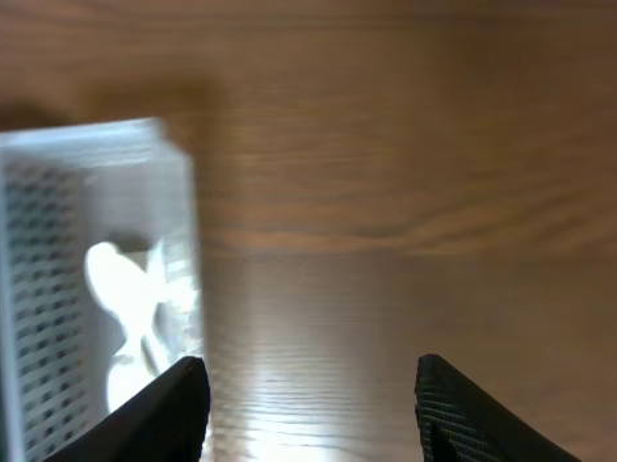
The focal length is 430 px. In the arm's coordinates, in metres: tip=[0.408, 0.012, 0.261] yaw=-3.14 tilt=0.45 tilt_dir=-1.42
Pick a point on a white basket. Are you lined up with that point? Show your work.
White basket: at (88, 184)
Where the gripper would land: (328, 282)
Gap right in the image ≈ -0.214 m
Gap up in the image ≈ 0.083 m
Image right, in the arm's axes = (cos(yaw), sin(yaw)) = (cos(-3.14), sin(-3.14)) = (-1.000, -0.002)
Image up, in the arm's axes = (-sin(yaw), cos(yaw)) = (0.002, -1.000)
Move = gap right · image right + gap up · image up = -0.214 · (-1.000, -0.002) + 0.083 · (0.002, -1.000) = (0.214, -0.083) m
New position = tip + move = (0.408, 0.012) + (0.214, -0.083) = (0.622, -0.071) m
Distance to move = √(0.214² + (-0.083)²) = 0.230 m
Lined up (within 0.02 m)? 0.230 ≥ 0.02, so no
